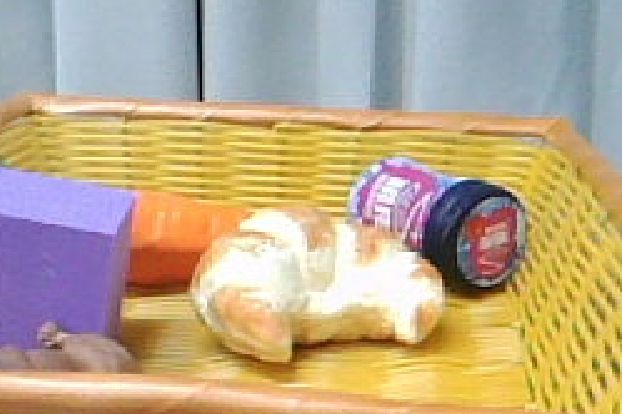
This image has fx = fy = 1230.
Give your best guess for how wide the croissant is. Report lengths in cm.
Best guess: 5.4 centimetres.
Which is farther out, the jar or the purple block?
My answer is the jar.
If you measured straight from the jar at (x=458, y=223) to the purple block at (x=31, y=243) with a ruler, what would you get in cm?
roughly 18.9 centimetres
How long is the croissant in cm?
Somewhere around 9.5 centimetres.
